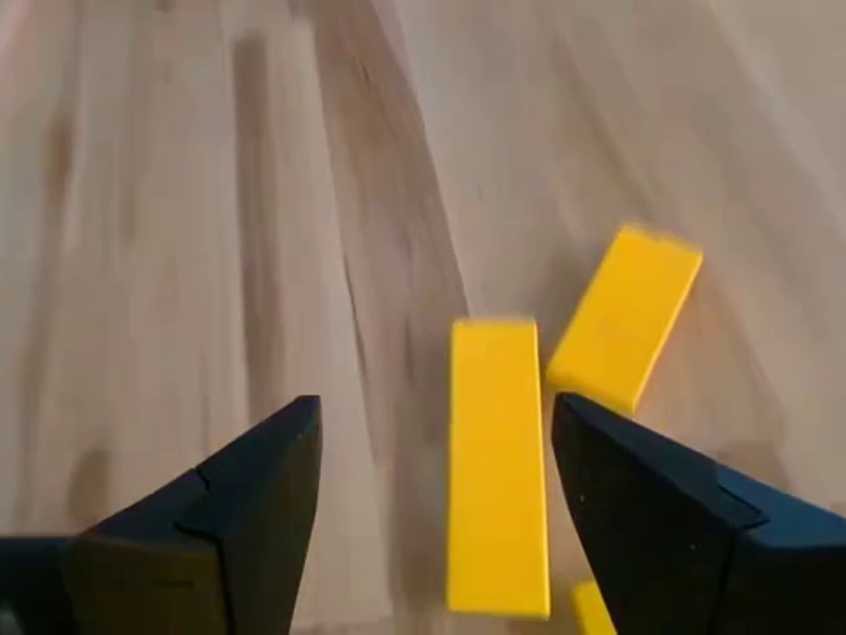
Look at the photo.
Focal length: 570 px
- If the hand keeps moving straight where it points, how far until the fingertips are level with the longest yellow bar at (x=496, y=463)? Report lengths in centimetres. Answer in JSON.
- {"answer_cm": 5.3}
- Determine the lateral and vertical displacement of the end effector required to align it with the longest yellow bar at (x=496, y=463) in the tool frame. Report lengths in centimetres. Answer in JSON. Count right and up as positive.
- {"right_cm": 2.2, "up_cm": -4.8}
